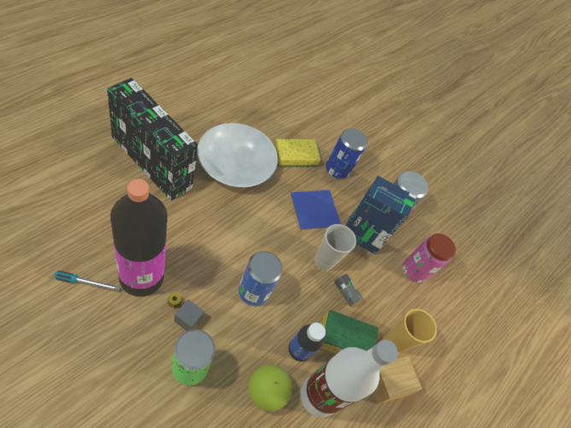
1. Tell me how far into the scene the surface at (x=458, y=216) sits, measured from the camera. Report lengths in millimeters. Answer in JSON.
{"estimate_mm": 1205}
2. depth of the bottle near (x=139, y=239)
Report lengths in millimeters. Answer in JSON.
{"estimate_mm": 705}
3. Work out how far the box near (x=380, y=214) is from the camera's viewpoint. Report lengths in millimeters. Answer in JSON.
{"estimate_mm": 976}
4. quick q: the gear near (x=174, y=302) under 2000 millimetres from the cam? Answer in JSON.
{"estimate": true}
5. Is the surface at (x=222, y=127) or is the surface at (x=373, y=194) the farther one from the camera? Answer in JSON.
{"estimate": "surface at (x=222, y=127)"}
